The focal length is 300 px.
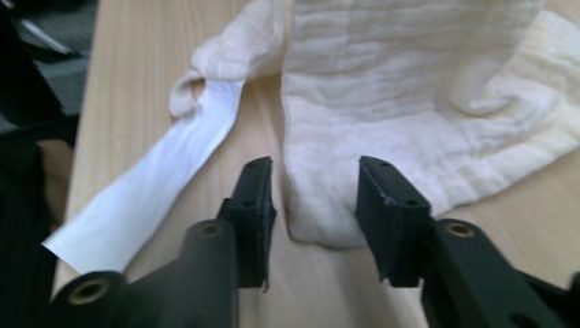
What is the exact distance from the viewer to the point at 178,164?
4.92 inches

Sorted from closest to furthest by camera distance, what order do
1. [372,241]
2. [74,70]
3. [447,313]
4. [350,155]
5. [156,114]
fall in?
[447,313], [372,241], [350,155], [156,114], [74,70]

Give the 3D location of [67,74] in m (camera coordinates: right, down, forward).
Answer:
(-0.852, -0.343, 1.132)

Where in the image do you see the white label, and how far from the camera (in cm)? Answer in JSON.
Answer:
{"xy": [147, 205], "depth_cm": 11.6}

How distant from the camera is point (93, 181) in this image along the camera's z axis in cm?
12.2

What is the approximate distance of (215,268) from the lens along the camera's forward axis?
0.180ft

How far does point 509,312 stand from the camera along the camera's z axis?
0.046m

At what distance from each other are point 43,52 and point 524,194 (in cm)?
149.9

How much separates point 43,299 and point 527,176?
0.249m

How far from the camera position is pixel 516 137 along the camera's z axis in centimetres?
13.1

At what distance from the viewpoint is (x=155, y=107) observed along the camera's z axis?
14.3 centimetres

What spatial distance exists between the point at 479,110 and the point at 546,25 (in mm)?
72

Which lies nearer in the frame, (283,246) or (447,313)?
(447,313)

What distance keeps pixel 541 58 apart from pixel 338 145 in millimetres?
118

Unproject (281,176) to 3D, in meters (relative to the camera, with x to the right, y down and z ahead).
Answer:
(-0.003, 0.005, 0.109)

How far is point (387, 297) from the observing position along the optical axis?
10.3cm

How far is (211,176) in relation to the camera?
0.123 metres

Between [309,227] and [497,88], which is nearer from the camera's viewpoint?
[309,227]
